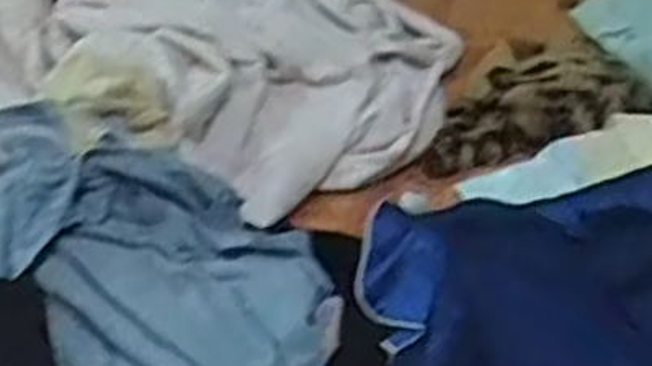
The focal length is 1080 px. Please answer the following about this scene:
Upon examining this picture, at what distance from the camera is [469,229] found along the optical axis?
2.883 ft

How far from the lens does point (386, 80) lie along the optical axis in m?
1.081

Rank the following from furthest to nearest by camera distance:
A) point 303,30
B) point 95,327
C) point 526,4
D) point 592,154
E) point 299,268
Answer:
1. point 526,4
2. point 303,30
3. point 592,154
4. point 299,268
5. point 95,327

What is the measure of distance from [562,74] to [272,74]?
0.971 ft

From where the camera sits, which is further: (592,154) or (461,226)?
(592,154)

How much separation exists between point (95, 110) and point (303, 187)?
0.210 metres

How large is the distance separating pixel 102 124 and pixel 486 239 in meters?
0.326

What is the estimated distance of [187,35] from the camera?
1050mm

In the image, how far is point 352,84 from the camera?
3.585 ft

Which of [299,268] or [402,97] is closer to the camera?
[299,268]

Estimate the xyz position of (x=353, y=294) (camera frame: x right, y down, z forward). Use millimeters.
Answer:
(22, 90, 870)

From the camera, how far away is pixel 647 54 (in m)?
1.068

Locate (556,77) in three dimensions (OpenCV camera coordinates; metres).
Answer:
(0.234, -0.107, 1.105)

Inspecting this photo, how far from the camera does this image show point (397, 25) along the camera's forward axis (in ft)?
3.936

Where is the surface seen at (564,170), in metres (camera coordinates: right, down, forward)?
(0.225, -0.011, 1.024)

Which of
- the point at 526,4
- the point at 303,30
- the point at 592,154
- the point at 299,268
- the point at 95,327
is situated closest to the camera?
the point at 95,327

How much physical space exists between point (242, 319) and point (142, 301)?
0.237 ft

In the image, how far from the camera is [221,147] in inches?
39.73

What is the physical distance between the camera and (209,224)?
838 millimetres

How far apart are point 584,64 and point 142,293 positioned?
22.94 inches

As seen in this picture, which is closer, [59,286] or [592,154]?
[59,286]

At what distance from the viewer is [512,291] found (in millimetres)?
829

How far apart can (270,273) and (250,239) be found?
4.0 centimetres
